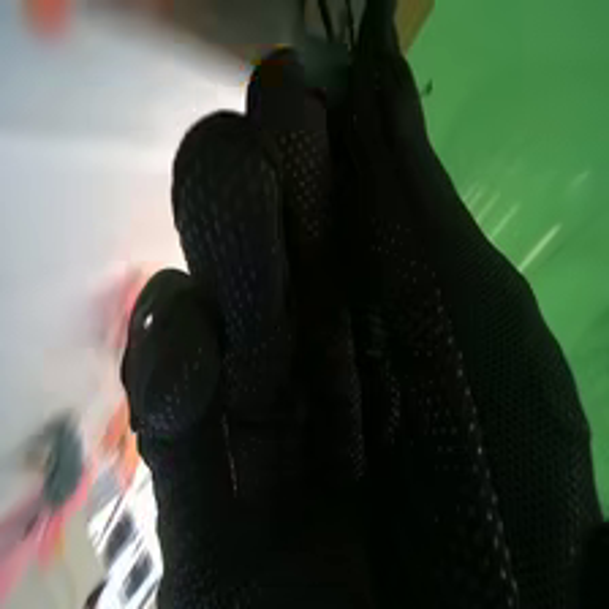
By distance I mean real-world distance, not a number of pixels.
[request] Could you work out the distance between pixel column 178, row 112 and pixel column 63, row 455?
[reply] 15.2 cm
[request] Could you work out the distance between pixel column 28, row 186 and pixel column 25, row 338?
[reply] 5.8 cm
[request] Could you work out the distance between pixel column 77, row 316 and pixel column 55, row 246?
[reply] 4.1 cm
[request] Tell me: pixel column 50, row 273 or pixel column 63, row 455, which is nearer the camera?
[reply] Pixel column 50, row 273
[request] i need the depth for pixel column 55, row 246
[reply] 12.5 cm
[request] Which is farther from the spot the photo was taken from, pixel column 28, row 186 or pixel column 25, row 338?
[reply] Pixel column 25, row 338
